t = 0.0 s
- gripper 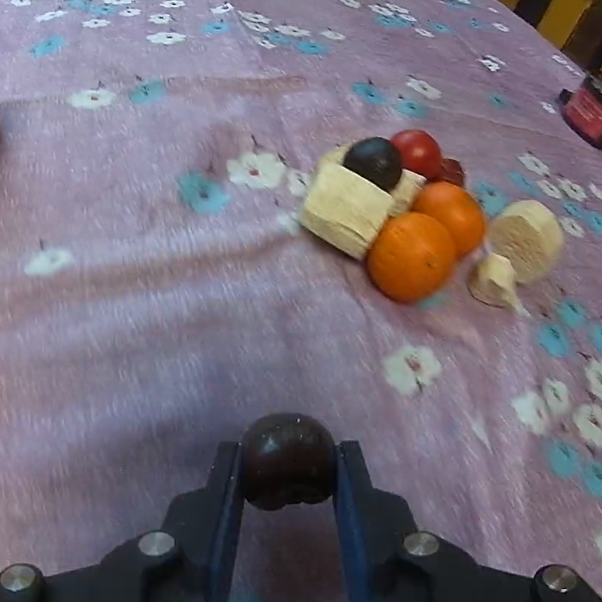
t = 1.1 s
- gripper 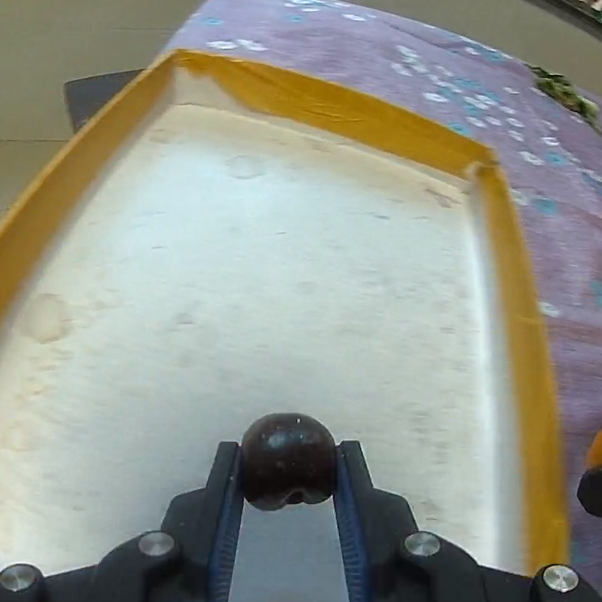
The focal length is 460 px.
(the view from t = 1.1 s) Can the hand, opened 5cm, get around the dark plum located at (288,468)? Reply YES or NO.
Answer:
YES
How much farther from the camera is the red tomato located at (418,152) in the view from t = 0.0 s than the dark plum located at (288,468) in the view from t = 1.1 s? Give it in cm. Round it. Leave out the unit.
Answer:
10
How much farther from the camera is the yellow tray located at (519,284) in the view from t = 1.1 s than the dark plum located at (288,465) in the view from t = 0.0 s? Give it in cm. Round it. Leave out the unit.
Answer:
11
